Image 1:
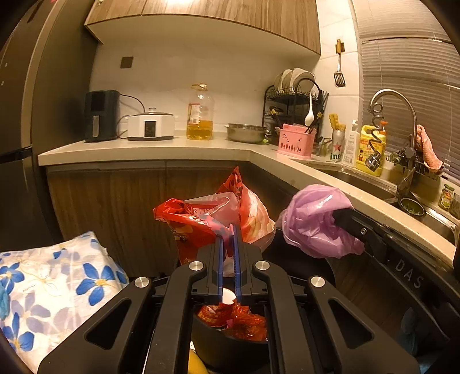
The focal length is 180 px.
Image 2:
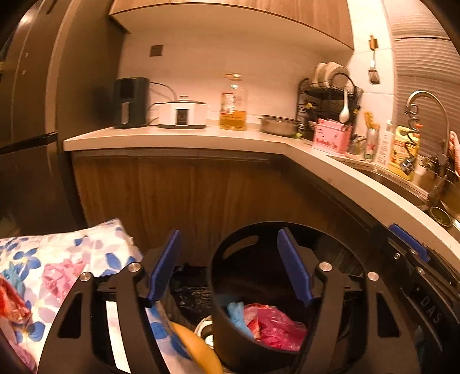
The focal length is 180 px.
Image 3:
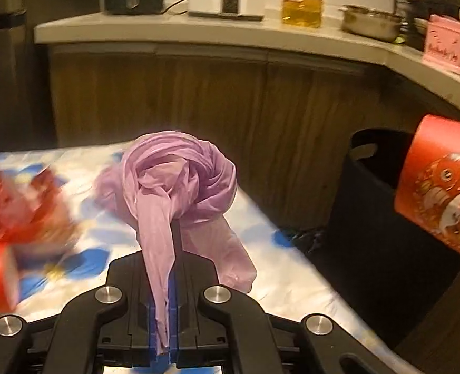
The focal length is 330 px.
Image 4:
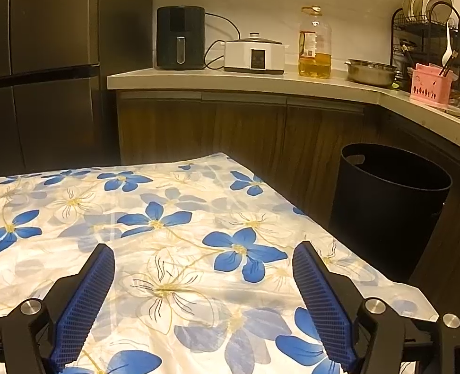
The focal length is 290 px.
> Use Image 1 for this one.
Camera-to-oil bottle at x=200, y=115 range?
It's roughly 94.5 centimetres from the lens.
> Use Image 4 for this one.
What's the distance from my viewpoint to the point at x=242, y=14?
130.4 centimetres or so.
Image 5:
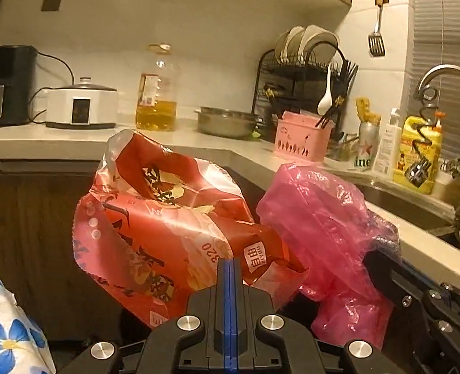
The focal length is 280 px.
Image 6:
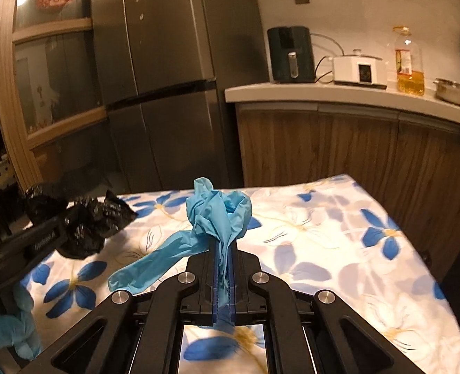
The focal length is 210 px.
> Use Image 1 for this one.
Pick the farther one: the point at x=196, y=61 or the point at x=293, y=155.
The point at x=196, y=61, by depth.
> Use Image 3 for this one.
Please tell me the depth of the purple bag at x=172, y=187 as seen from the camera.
Roughly 11.4 centimetres from the viewpoint.
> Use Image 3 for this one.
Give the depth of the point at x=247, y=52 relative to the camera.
That's 79.3 centimetres.
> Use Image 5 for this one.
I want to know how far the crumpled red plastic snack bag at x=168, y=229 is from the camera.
12.8 centimetres or so.
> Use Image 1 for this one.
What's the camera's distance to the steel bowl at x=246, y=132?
Close to 104.1 centimetres.
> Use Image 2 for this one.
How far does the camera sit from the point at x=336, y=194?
Looks like 40.8 centimetres.
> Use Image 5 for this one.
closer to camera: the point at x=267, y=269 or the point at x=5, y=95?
It's the point at x=267, y=269.
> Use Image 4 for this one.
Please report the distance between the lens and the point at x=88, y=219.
37.6 centimetres, roughly.
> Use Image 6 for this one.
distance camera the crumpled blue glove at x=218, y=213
Close to 11.9 centimetres.
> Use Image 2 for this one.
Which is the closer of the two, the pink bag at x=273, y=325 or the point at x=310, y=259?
Closer: the point at x=310, y=259
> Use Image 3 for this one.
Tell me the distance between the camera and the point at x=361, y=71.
The point at x=361, y=71 sits about 82.4 centimetres away.
